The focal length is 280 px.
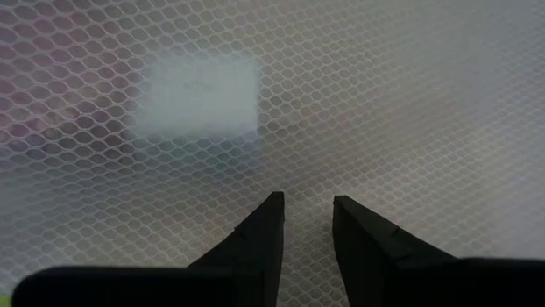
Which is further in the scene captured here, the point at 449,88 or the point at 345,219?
the point at 449,88

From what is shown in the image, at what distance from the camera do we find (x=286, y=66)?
0.431ft

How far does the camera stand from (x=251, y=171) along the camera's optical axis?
12.5 cm

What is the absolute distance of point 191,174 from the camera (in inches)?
4.81

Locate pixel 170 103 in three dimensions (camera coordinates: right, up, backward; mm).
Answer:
(-45, 22, -124)

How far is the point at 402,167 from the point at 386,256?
0.09 m

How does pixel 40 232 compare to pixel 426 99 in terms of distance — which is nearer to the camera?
pixel 40 232

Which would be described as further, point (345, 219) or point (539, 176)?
point (539, 176)

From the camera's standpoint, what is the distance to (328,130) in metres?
0.13

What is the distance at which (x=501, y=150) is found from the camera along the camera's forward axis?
14.3 centimetres

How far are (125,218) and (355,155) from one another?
104 millimetres

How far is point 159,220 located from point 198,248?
2.0 centimetres

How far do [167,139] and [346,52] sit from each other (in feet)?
0.30

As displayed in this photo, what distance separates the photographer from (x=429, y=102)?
0.466ft

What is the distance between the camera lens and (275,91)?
0.426 feet

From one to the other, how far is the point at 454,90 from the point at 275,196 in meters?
0.11

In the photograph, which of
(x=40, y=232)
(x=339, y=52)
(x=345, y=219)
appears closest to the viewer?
(x=345, y=219)

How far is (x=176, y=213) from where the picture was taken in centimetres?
11.9

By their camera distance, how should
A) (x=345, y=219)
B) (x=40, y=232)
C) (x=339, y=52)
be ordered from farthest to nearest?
(x=339, y=52), (x=40, y=232), (x=345, y=219)

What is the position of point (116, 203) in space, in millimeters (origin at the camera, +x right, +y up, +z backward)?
(-65, -21, -117)

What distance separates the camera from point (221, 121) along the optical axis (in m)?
0.12

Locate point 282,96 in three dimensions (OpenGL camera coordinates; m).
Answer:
(0.005, 0.026, -0.130)
